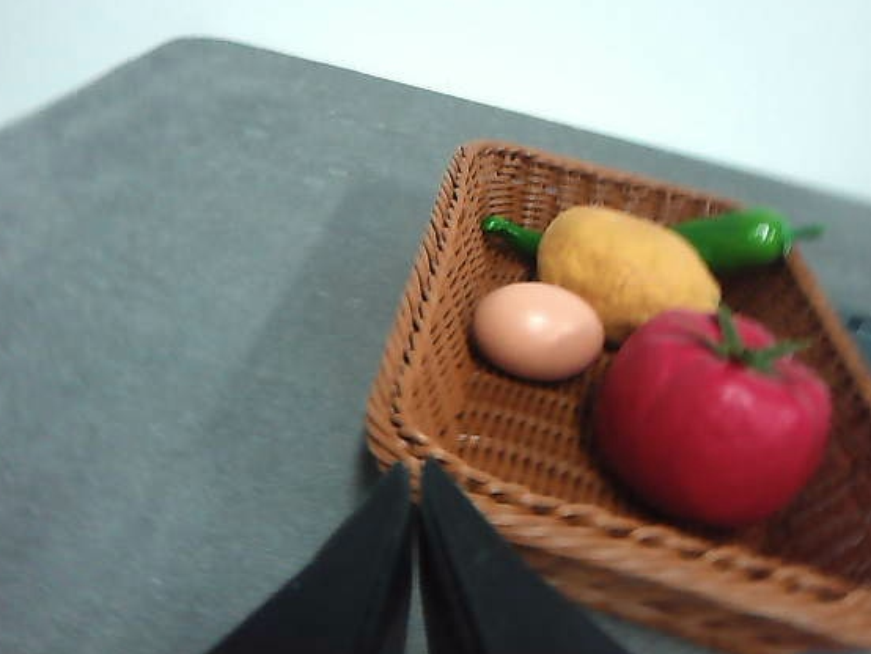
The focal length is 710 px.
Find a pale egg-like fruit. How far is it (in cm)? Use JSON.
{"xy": [538, 332], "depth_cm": 30.6}
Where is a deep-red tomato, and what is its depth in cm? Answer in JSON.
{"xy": [712, 420], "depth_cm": 23.8}
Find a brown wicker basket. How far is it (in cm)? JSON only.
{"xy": [815, 577], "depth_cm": 19.9}
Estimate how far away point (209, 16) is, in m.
0.691
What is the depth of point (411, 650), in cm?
22.1
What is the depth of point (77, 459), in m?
0.251
